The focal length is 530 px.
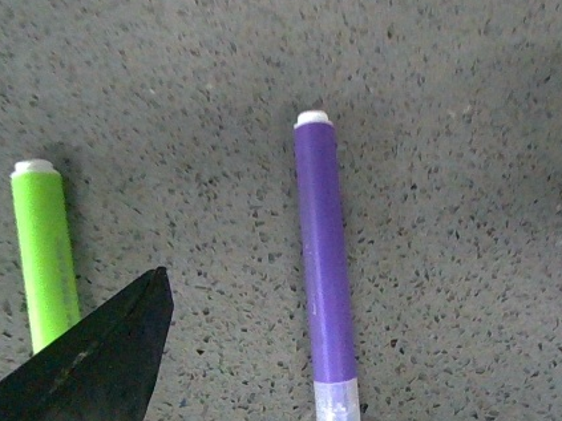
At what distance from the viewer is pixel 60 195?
0.189m

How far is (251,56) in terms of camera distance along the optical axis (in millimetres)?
204

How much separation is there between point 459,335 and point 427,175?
2.39 inches

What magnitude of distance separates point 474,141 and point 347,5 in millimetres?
75

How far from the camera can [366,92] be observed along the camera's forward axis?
205mm

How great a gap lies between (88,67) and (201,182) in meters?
0.060

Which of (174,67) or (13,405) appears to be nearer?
(13,405)

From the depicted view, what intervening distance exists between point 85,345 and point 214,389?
0.115 meters

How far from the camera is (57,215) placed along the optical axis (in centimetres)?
18.7

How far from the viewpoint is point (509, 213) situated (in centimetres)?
20.0

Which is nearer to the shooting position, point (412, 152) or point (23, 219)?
point (23, 219)

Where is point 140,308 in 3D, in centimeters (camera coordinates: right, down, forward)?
(-2.2, 1.6, 8.9)

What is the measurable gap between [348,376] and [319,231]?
50 millimetres

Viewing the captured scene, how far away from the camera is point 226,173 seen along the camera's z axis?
198 mm

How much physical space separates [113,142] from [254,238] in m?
0.062

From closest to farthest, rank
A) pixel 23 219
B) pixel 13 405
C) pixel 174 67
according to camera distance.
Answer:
pixel 13 405 → pixel 23 219 → pixel 174 67

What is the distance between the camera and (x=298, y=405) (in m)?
0.187

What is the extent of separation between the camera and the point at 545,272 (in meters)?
0.198

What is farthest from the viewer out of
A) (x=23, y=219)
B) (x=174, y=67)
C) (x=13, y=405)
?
(x=174, y=67)

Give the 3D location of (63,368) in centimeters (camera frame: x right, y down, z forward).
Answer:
(-2.9, 2.1, 7.5)

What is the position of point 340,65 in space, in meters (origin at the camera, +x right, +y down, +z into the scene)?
(0.024, -0.057, 0.205)

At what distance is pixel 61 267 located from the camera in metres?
0.184

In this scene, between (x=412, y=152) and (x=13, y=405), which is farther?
(x=412, y=152)
